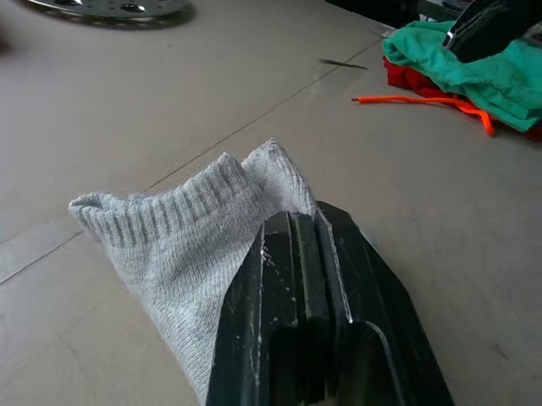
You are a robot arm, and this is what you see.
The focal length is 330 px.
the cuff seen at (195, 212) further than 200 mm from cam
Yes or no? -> No.
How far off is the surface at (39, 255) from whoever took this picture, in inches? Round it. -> ~5 in.
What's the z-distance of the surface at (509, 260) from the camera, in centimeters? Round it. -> ~19 cm.
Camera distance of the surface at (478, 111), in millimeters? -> ~347 mm.
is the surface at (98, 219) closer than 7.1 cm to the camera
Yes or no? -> No.
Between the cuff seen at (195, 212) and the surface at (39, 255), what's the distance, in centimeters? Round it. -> ~8 cm.
